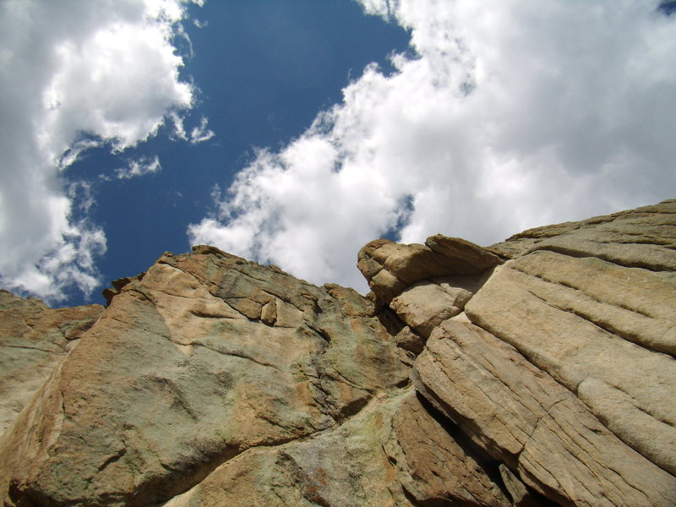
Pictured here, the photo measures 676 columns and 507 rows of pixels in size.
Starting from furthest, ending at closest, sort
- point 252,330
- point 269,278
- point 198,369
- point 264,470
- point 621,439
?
point 269,278 → point 252,330 → point 198,369 → point 264,470 → point 621,439

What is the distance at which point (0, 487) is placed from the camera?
1420 cm

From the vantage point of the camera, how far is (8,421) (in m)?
21.1

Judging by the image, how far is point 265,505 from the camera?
14.3 m

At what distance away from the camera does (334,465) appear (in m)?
16.2

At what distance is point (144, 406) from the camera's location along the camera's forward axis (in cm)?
1659

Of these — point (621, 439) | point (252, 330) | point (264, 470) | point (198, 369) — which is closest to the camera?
point (621, 439)

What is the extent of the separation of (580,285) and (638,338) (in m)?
3.56

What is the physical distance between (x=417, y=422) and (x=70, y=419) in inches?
557

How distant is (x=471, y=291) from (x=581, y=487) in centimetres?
1167

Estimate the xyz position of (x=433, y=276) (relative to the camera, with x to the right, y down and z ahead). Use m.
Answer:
(6.34, 1.54, 25.67)

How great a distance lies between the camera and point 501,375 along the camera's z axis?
16359 mm

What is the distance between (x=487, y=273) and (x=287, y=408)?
1372 centimetres

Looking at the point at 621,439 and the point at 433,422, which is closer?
the point at 621,439

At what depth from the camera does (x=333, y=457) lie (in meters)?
16.5

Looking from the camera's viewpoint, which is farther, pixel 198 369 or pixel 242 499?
pixel 198 369

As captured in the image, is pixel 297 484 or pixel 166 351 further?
pixel 166 351

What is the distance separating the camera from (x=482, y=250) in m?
23.2

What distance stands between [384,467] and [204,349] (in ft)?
35.7

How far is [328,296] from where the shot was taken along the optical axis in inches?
1224

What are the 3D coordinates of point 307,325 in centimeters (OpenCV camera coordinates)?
(-207, 485, 2608)

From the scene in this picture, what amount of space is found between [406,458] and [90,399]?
43.2 ft

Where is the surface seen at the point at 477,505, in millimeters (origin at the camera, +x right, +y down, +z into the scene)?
(5267, 9557, 14719)
